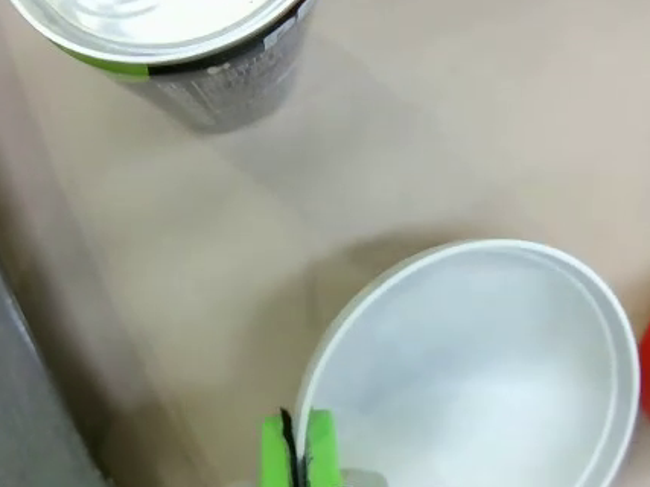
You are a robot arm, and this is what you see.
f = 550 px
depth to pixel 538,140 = 0.19 m.
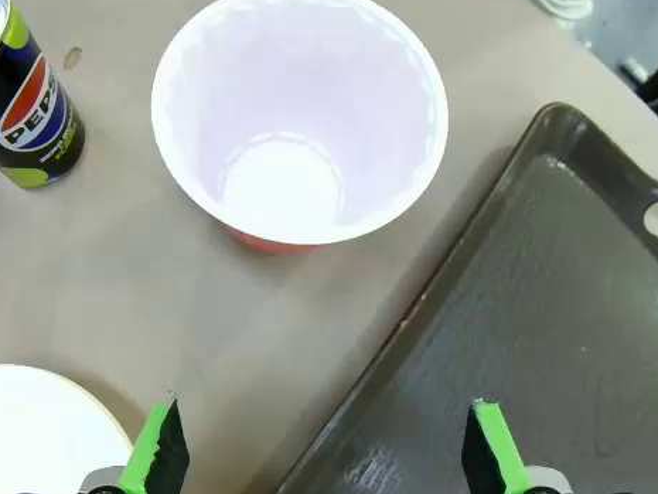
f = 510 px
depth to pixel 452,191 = 0.27 m.
